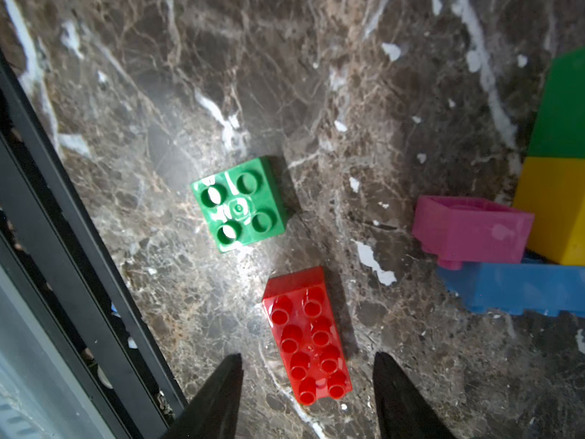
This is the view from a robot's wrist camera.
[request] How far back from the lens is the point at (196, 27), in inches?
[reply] 4.3 in
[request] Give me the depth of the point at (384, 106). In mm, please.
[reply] 111 mm
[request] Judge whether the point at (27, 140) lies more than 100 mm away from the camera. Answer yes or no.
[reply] Yes
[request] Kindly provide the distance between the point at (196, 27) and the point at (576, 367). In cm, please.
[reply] 26.7 cm
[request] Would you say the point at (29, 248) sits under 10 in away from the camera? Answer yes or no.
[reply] Yes
